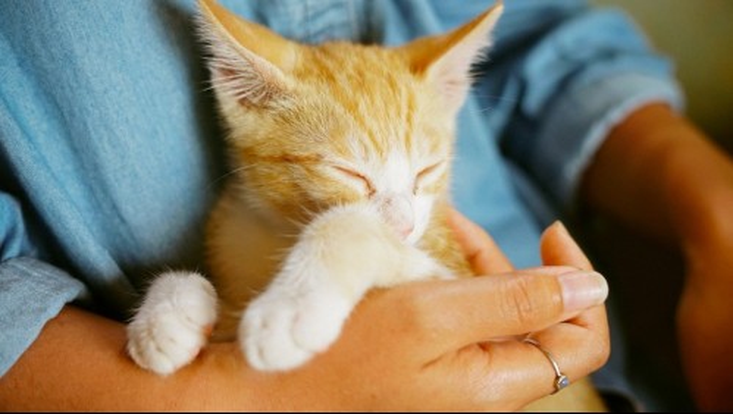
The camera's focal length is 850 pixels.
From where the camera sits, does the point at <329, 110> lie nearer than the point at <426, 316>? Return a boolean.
False
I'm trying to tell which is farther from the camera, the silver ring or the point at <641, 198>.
point at <641, 198>
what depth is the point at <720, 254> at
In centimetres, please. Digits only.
30.2
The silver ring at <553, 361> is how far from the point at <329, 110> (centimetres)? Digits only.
10.2
